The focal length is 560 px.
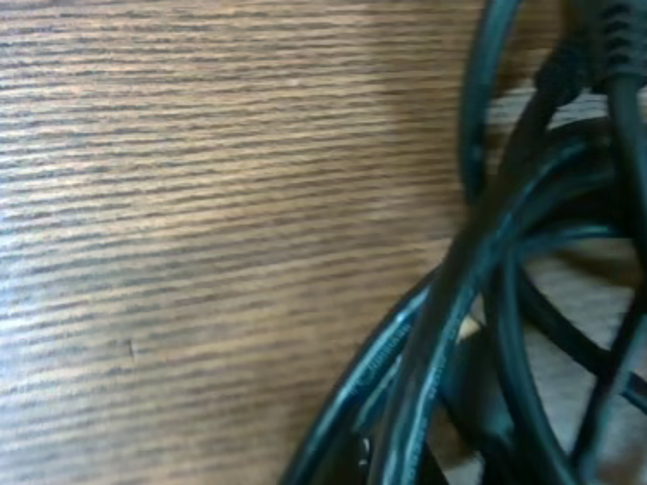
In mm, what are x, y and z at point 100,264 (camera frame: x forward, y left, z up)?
(106, 40, -4)

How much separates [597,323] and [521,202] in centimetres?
5.0

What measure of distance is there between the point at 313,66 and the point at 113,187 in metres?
0.04

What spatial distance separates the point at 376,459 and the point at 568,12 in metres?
0.08

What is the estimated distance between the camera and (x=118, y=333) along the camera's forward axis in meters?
0.11

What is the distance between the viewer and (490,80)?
0.365 ft

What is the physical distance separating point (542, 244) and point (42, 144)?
0.305 ft

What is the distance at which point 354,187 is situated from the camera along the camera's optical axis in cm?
11.3

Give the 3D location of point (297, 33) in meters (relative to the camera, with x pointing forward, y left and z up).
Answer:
(0.109, 0.005, 0.040)

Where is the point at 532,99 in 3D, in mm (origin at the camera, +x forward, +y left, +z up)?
(105, -40, 28)

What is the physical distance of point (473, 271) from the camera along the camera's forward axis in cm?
7.9

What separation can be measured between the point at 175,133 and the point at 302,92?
25 mm

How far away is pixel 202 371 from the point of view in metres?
0.11

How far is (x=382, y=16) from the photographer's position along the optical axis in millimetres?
112

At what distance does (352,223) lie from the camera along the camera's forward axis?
0.371 ft

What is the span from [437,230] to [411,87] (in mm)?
30

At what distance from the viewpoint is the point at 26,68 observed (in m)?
0.10

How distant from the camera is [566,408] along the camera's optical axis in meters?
0.12
